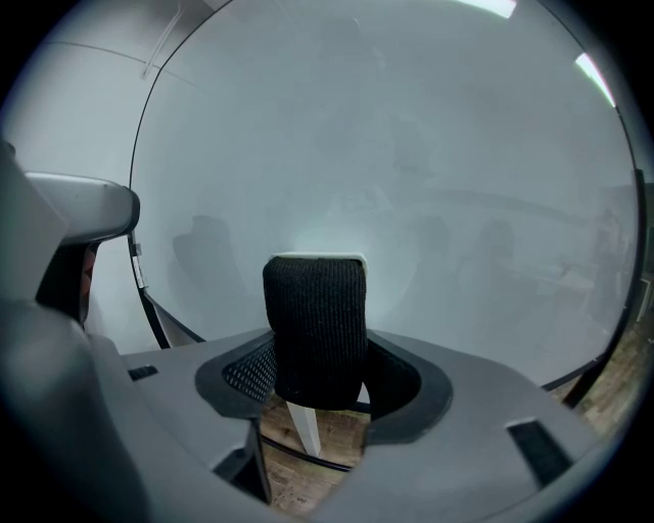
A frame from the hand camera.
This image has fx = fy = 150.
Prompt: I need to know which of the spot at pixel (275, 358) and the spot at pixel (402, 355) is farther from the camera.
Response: The spot at pixel (275, 358) is the more distant one.

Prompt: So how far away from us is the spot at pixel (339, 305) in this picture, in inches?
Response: Around 3.1 in.

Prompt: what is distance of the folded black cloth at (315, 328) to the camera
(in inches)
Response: 3.1 in.

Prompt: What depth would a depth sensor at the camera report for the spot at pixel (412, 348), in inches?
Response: Somewhere near 2.7 in.

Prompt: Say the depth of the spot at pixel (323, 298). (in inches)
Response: Close to 3.1 in.

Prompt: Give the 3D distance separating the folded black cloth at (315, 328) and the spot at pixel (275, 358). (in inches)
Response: Straight line: 1.7 in.

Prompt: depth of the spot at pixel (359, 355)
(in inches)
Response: I'd say 3.2 in.

